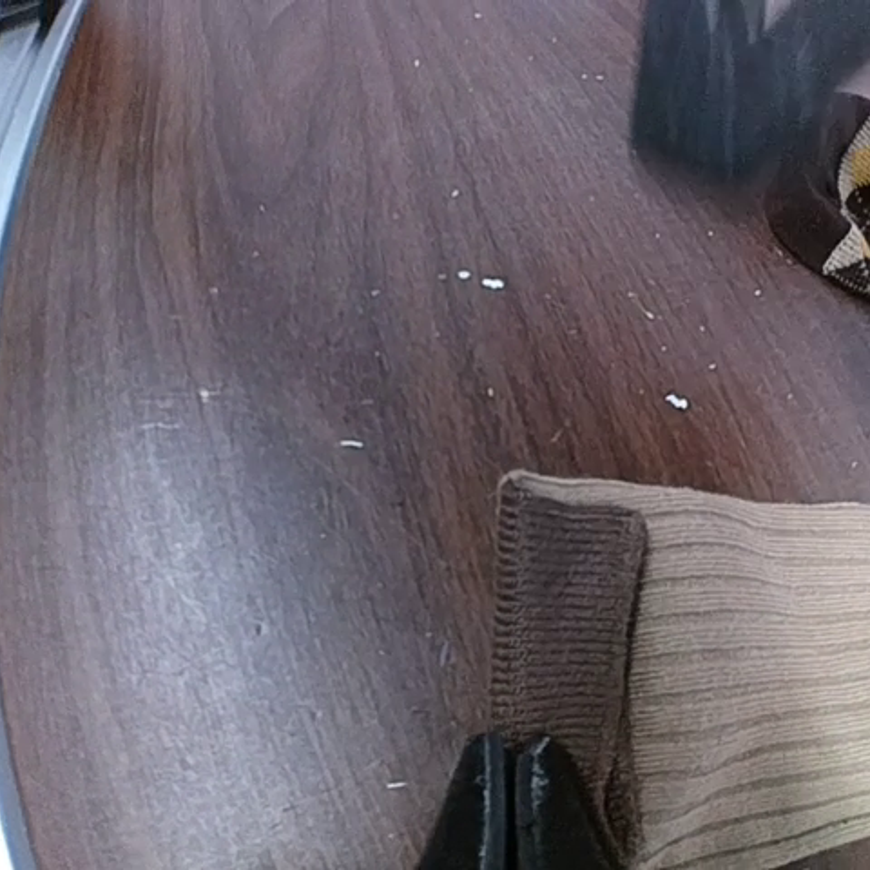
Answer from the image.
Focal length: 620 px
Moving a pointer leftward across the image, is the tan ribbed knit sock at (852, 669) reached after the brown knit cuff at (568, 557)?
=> no
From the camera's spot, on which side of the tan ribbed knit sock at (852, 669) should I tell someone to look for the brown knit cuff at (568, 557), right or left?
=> left
